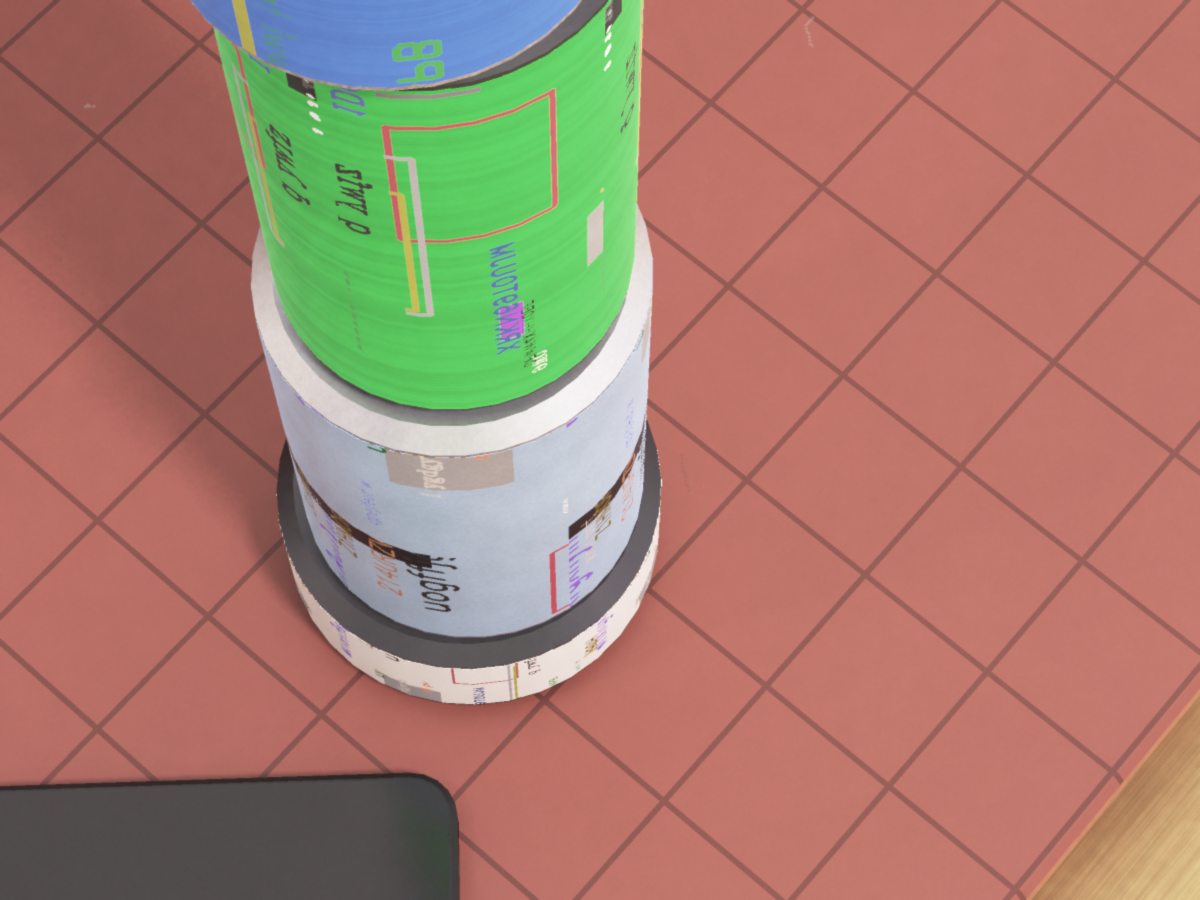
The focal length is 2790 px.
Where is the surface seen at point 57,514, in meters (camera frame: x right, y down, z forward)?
(-0.126, 0.015, 0.646)

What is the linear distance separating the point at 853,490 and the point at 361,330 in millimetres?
207

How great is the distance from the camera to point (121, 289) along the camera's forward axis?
2.192 ft

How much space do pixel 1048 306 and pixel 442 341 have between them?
0.242m

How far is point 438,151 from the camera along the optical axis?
40.6cm

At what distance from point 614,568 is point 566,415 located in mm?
108

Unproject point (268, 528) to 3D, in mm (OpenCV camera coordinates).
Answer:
(-77, 18, 645)

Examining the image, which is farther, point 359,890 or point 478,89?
point 359,890

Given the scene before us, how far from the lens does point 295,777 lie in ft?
2.018

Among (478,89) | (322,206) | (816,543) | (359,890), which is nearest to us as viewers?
(478,89)

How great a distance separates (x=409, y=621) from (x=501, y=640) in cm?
2.1

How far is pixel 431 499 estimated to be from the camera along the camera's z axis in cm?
52.0

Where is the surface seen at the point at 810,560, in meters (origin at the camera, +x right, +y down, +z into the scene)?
(0.049, 0.025, 0.642)

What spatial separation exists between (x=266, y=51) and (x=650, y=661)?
281 millimetres

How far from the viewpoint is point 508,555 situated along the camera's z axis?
1.804 feet

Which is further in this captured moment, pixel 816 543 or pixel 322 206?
pixel 816 543

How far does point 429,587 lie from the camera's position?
566 mm

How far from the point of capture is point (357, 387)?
0.496 meters

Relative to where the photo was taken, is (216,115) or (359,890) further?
(216,115)

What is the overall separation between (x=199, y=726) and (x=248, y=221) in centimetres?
12.7

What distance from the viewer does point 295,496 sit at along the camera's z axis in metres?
0.610

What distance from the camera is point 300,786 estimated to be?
613 millimetres

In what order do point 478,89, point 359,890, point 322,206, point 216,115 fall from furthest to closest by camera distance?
point 216,115
point 359,890
point 322,206
point 478,89
